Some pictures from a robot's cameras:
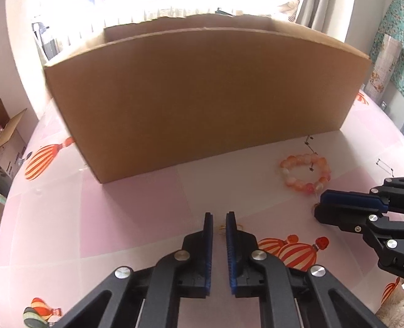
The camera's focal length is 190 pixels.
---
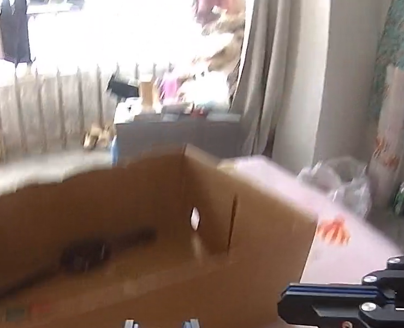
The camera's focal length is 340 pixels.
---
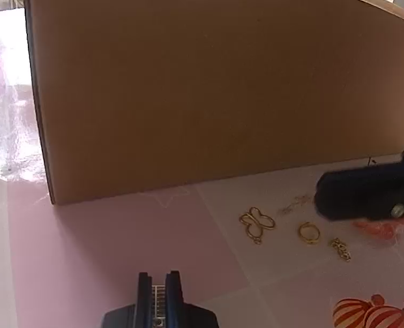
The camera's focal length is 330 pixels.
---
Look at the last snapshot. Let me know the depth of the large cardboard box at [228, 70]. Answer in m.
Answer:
0.135
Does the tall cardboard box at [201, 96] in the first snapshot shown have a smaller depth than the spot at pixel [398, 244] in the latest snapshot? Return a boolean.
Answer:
True
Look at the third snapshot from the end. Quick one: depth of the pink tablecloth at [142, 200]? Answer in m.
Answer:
0.146
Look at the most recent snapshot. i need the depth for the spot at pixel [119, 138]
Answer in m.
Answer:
0.138
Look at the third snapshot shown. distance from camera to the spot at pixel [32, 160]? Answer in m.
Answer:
0.172
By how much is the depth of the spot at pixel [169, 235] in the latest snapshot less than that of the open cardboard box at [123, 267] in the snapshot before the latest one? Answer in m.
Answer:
0.215
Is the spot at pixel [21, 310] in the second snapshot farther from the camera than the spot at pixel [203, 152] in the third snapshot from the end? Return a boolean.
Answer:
True
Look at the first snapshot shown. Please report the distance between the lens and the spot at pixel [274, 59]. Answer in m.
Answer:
0.110
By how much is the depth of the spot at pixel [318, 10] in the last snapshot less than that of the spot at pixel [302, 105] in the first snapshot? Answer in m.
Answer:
0.025
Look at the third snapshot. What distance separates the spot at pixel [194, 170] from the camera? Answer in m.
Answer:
0.172
